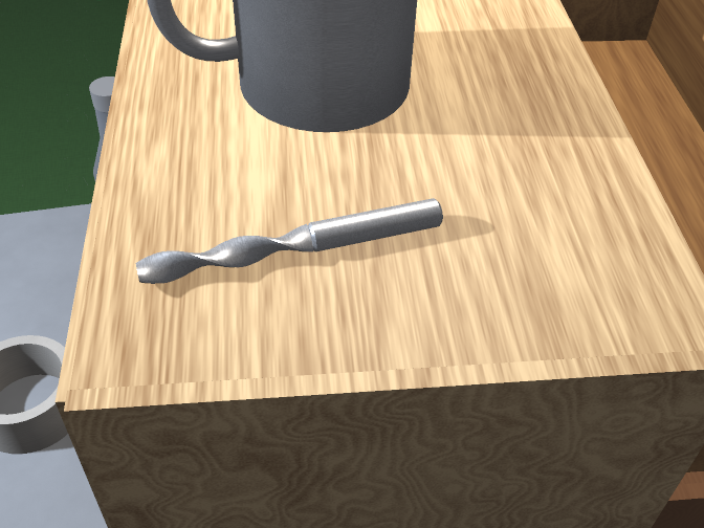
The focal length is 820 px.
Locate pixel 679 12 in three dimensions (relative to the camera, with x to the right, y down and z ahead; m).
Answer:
(0.231, -0.178, 0.575)

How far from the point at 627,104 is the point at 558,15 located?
0.140 m

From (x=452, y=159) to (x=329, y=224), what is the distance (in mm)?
78

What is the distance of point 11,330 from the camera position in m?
0.824

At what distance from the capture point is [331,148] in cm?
36.9

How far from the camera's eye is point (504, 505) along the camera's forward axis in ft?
1.150

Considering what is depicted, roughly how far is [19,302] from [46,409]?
185mm

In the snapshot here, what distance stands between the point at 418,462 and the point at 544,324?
0.238 ft

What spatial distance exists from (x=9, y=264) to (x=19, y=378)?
157mm

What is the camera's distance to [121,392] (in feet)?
0.907

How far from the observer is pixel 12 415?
2.300 feet

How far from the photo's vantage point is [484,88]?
0.405 metres

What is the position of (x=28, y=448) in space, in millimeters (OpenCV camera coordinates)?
(-284, 162, 726)

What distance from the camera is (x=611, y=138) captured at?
380 mm

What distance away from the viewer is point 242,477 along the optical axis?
313 mm

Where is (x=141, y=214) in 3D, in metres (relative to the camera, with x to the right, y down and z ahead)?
(-0.086, -0.020, 0.337)

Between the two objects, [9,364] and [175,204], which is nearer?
[175,204]

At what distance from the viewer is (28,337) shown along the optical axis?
758 millimetres

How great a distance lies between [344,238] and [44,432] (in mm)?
505
